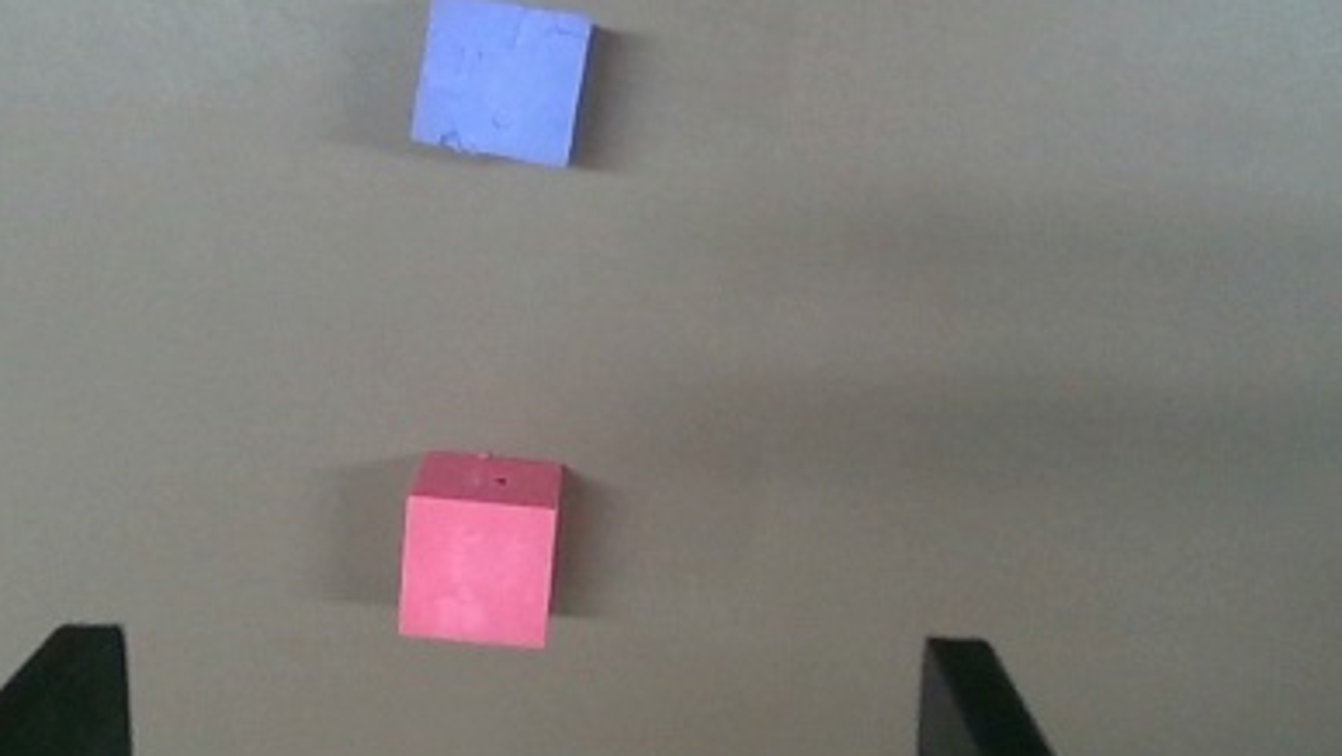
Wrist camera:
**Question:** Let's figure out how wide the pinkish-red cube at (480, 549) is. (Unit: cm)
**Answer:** Around 6.1cm, I'd say.

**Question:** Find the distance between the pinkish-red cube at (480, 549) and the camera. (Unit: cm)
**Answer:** It's 53.5cm away.

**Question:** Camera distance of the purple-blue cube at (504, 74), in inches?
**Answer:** Around 20.3in.

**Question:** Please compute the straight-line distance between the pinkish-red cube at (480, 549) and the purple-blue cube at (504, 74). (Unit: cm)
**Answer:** Estimated: 18.9cm.

